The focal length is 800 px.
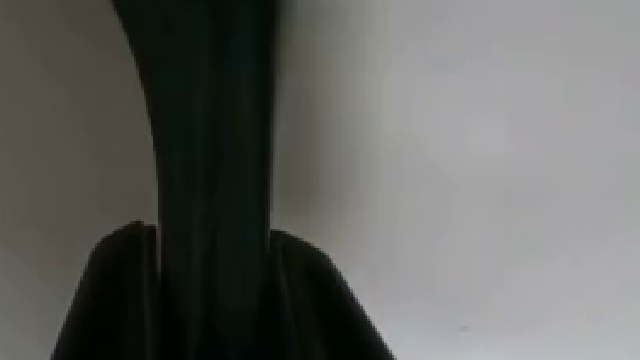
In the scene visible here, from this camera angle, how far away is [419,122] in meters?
0.17

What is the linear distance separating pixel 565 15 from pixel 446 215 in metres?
0.04

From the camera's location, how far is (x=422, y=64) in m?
0.17

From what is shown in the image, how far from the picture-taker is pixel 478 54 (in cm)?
17.1

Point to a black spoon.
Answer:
(212, 59)

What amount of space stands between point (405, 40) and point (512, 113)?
28 mm

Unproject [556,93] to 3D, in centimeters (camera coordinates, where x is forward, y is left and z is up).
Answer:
(17.7, -4.6, 1.7)

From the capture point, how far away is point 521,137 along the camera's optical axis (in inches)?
6.97

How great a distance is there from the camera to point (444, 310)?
18.0 cm

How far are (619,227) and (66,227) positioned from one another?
0.385 feet

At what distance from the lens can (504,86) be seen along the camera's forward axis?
17.4cm

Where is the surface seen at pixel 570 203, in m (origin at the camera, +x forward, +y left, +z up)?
(0.183, -0.051, -0.006)

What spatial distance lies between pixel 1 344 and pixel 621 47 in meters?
0.14

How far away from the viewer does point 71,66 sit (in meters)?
0.15

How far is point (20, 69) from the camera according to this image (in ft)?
0.48
